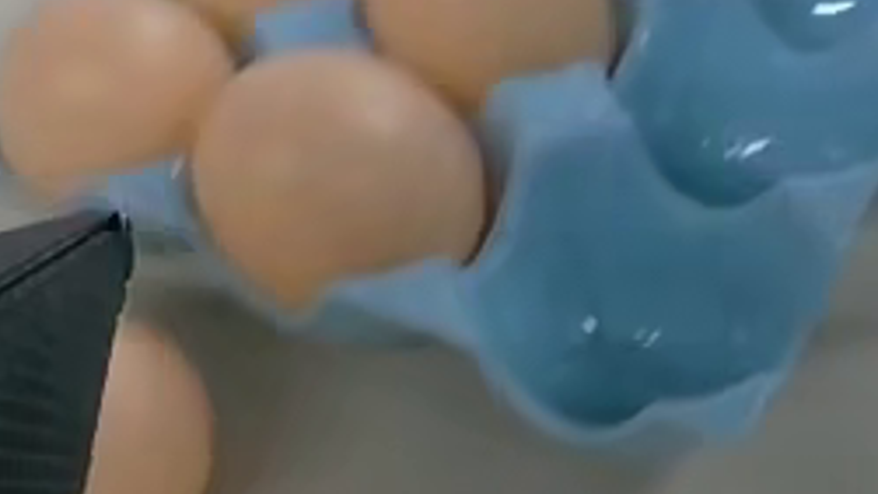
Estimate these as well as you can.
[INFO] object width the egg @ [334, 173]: 4.1 cm
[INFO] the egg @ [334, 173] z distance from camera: 19.6 cm
